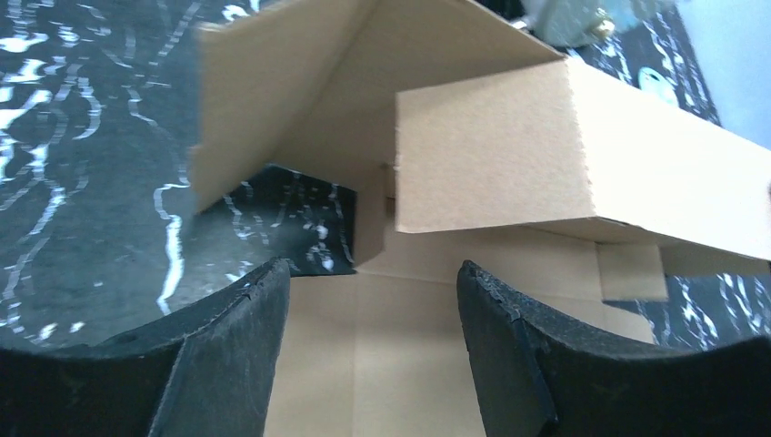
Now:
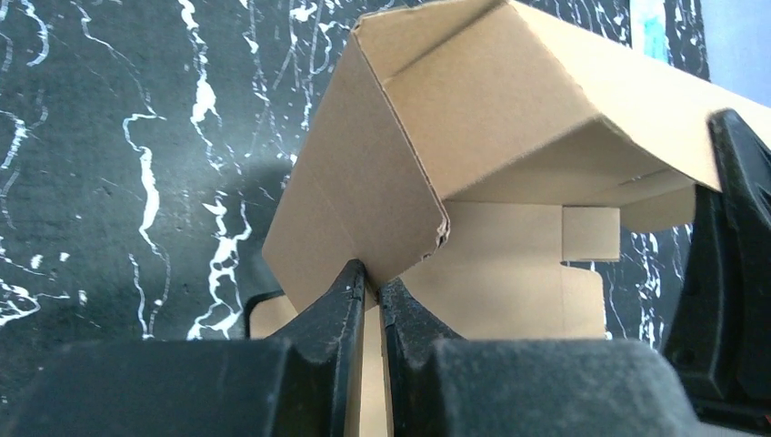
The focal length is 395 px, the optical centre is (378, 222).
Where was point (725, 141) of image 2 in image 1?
moved
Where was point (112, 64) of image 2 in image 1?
[152, 138]
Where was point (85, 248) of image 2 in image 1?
[98, 319]
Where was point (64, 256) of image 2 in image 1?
[75, 326]
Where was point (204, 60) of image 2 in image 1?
hidden
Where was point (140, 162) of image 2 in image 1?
[167, 230]
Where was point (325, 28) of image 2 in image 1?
hidden
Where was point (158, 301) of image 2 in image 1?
hidden
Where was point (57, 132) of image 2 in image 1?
[92, 200]
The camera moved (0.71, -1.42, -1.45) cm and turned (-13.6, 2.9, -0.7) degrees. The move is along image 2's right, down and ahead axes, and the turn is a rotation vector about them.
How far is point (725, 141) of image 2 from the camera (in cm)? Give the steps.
Match in image 1: it moved, so can't triangulate
Depth by eye ≈ 17.1 cm
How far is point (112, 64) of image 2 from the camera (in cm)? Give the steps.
Match in image 1: (152, 138)
Lens distortion: small
Corrected for the turn = (152, 138) rotated by (13.6, -2.9, 0.7) degrees = (105, 25)
Shift in y = 25 - 64 = -39 px
Pixels from centre = 25 - 222 = -197 px
Depth = (focal length · move down - pixels from centre · move ahead) / shift = (395 · (-1.42) - (-197) · (-1.45)) / (-39) = (-560.9 - 285.65) / (-39) = -846.55 / (-39) = 21.7 cm
